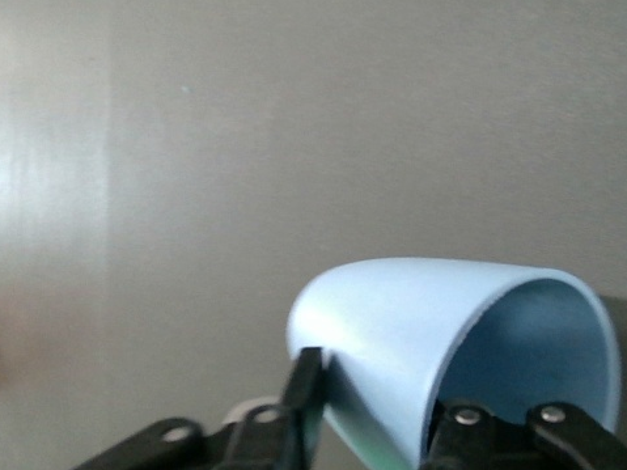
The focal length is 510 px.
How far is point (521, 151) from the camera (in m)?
0.196
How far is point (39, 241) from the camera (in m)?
0.573
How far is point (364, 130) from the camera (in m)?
0.250
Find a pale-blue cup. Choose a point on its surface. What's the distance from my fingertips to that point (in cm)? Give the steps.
Where the fingertips would meet: at (357, 399), depth ≈ 16.4 cm
Pale-blue cup: at (412, 331), depth ≈ 13.5 cm
Forward = object depth - fingertip depth = 13.5 - 16.4 = -2.9 cm
Right of the fingertips ≈ 1.7 cm
Down from the fingertips ≈ -2.9 cm
Straight-line distance = √(forward² + right² + down²) = √((-2.9)² + 1.7² + (-2.9)²) = 4.4 cm
